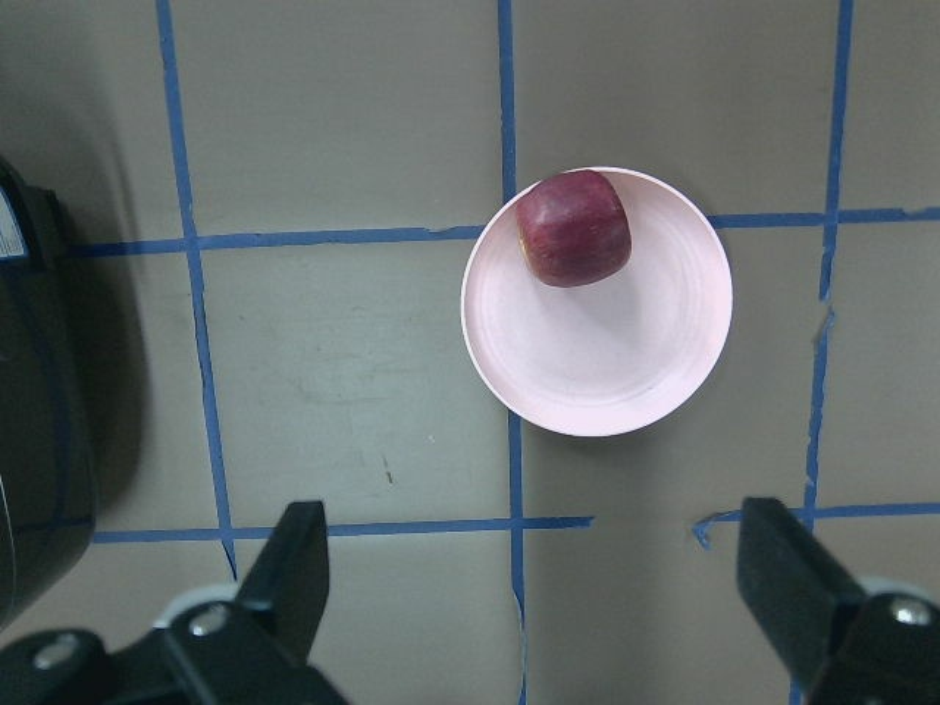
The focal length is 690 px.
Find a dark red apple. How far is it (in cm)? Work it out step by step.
Pixel: (573, 219)
Edges: (559, 174), (587, 283)
Apparent size = sqrt((587 - 559)^2 + (283 - 174)^2) = 113 px
Real size: about 7.4 cm
Depth = focal length * real size / apparent size = 690 * 7.4 / 113 = 45.2 cm
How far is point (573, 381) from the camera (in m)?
0.533
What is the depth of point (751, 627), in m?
0.587
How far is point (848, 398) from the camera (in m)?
0.544
